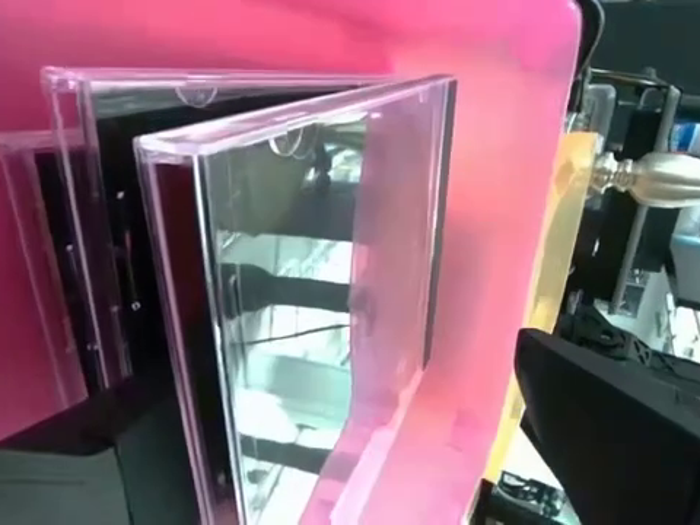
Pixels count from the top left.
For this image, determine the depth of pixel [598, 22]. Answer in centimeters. 47.8 centimeters
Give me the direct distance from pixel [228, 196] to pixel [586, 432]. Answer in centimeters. 7.3 centimeters
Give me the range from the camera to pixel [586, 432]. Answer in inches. 3.2 inches
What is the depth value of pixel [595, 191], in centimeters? 55.6 centimeters
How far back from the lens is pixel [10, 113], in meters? 0.075 meters
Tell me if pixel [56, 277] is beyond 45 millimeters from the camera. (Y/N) Y
